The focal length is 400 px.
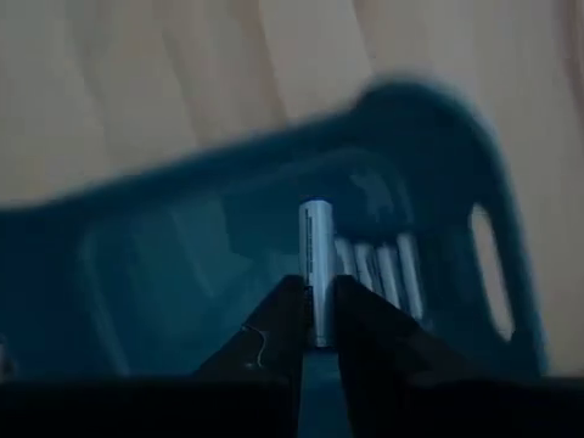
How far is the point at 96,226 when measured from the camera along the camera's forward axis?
0.648 feet

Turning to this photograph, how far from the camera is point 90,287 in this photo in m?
0.198

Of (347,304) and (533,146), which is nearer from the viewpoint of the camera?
(347,304)

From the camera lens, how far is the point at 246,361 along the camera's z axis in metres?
0.060

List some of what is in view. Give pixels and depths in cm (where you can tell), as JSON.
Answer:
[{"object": "pale battery", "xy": [316, 243]}, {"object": "blue bin", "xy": [192, 243], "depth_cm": 19.9}]

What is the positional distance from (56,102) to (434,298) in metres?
0.214

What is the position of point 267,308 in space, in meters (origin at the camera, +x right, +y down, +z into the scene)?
(-0.005, 0.018, 0.081)

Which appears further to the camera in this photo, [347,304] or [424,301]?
[424,301]

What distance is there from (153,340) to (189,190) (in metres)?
0.081

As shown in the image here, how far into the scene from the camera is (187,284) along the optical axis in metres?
0.201

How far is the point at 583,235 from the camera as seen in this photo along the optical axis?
0.189 m

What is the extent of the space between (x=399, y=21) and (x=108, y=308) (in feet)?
0.654

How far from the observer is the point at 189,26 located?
0.190 m

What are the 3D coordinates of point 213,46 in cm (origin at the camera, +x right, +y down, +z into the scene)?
(-3.8, -8.3, 19.1)

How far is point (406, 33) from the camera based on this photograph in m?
0.182

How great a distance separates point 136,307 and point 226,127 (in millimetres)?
103

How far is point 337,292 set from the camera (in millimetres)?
96
